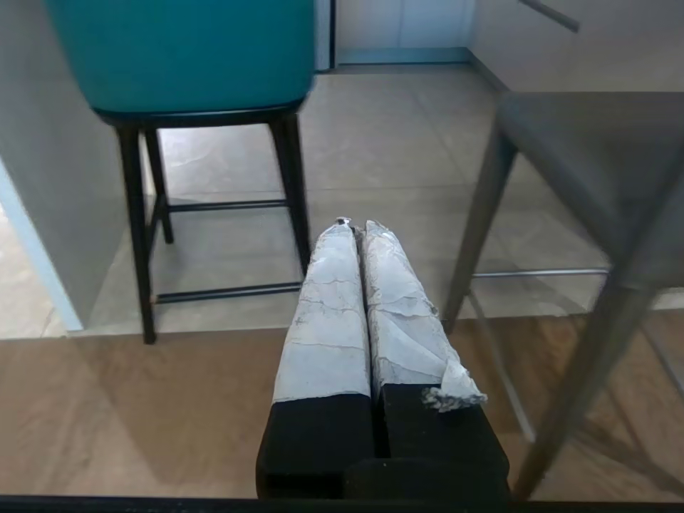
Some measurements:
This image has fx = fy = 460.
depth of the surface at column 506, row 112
74.8 centimetres

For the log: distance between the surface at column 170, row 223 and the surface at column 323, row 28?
152.2 centimetres

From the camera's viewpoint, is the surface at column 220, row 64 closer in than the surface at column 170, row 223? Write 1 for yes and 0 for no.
1

